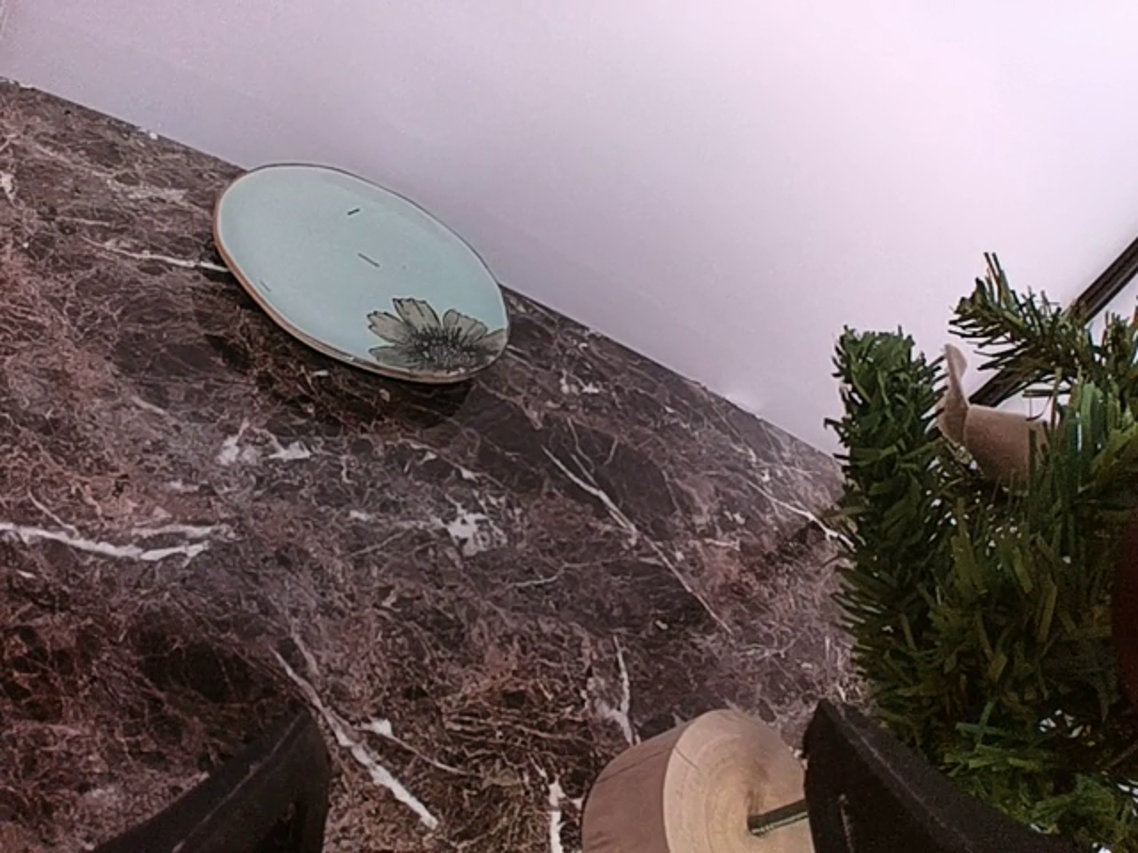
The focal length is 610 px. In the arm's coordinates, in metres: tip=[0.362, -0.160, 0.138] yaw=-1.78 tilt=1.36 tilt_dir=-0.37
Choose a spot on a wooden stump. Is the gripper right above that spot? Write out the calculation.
Wooden stump: pixel (696, 793)
Spot straight below the gripper: (330, 842)
Gap right in the image ≈ 0.120 m
Gap up in the image ≈ 0.031 m
Image right, in the arm's axes = (cos(yaw), sin(yaw)) = (cos(-1.78), sin(-1.78)) = (-0.208, -0.978)
Image up, in the arm's axes = (-sin(yaw), cos(yaw)) = (0.978, -0.208)
Move = gap right × image right + gap up × image up = 0.120 × (-0.208, -0.978) + 0.031 × (0.978, -0.208) = (0.005, -0.124) m
New position = tip + move = (0.362, -0.160) + (0.005, -0.124) = (0.367, -0.284) m
Length of the move = √(0.005² + (-0.124)²) = 0.124 m
Lined up (within 0.02 m)? 0.124 ≥ 0.02, so no
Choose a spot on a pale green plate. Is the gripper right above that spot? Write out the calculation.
Pale green plate: pixel (354, 267)
Spot straight below the gripper: (330, 842)
Gap right in the image ≈ -0.076 m (measured parallel to the ground, though from here the point appears right of the landing spot)
Gap up in the image ≈ 0.299 m
Image right, in the arm's axes = (cos(yaw), sin(yaw)) = (cos(-1.78), sin(-1.78)) = (-0.208, -0.978)
Image up, in the arm's axes = (-sin(yaw), cos(yaw)) = (0.978, -0.208)
Move = gap right × image right + gap up × image up = -0.076 × (-0.208, -0.978) + 0.299 × (0.978, -0.208) = (0.308, 0.012) m
New position = tip + move = (0.362, -0.160) + (0.308, 0.012) = (0.670, -0.148) m
Length of the move = √(0.308² + 0.012²) = 0.308 m
Lined up (within 0.02 m)? 0.308 ≥ 0.02, so no
